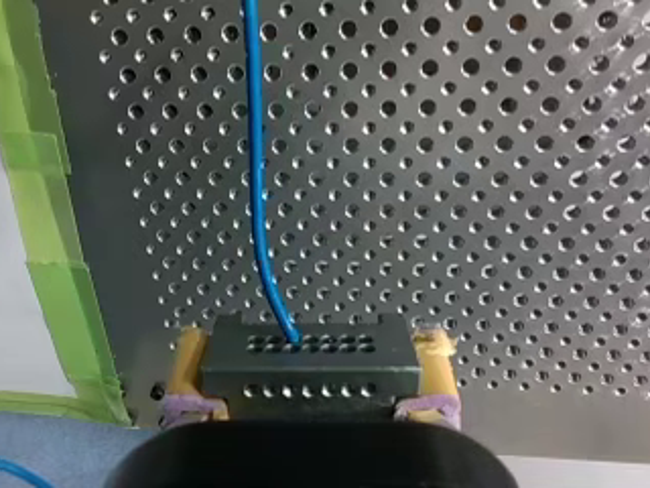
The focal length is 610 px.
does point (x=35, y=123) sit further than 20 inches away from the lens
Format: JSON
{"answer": false}
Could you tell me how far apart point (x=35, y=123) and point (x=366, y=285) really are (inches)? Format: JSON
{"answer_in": 8.6}
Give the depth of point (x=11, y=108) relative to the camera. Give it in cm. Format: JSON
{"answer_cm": 34.9}
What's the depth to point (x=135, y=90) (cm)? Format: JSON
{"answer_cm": 33.4}
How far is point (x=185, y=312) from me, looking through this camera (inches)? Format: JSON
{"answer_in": 16.2}
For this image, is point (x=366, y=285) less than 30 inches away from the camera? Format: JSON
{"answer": true}
